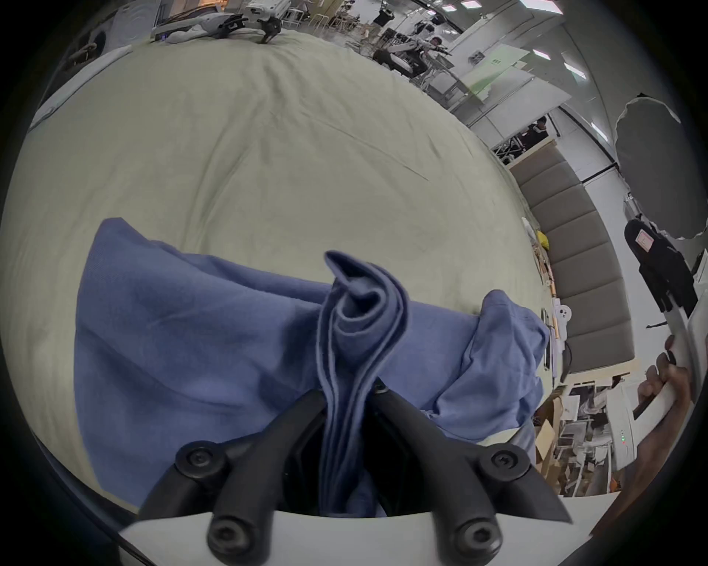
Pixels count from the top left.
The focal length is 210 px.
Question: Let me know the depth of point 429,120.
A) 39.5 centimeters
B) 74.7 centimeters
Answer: A

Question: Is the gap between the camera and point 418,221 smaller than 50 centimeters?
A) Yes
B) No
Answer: A

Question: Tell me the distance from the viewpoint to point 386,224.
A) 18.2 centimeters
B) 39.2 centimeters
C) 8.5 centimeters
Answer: A

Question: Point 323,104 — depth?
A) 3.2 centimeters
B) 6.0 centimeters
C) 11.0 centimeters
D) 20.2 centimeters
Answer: D

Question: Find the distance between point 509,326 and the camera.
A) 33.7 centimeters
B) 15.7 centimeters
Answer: B

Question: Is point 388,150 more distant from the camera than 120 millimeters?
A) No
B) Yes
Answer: B

